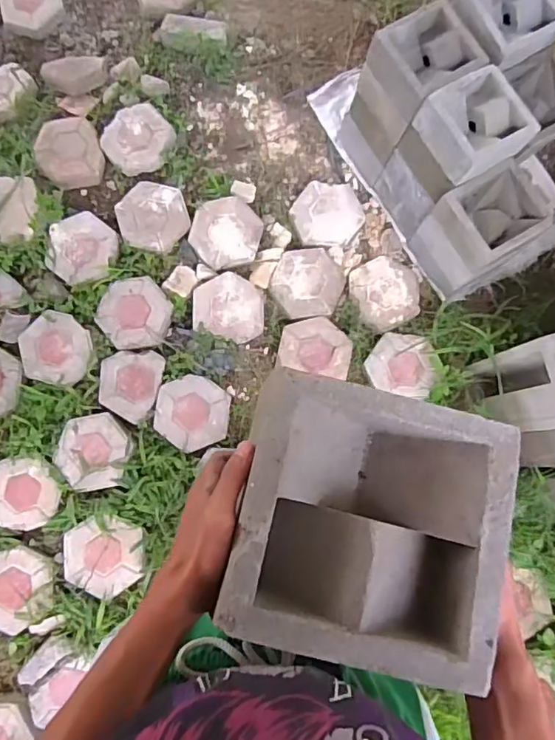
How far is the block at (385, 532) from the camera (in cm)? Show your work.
Opposite edges: (240, 503), (506, 560)
True size ~ 21.6 cm
Size in the image = sqrt((506 - 240)**2 + (560 - 503)**2) = 272 px
Focal length ~ 530 px
Distance from the camera = focal length * true size / size in the image = 530 * 21.6 / 272 = 42.1 cm
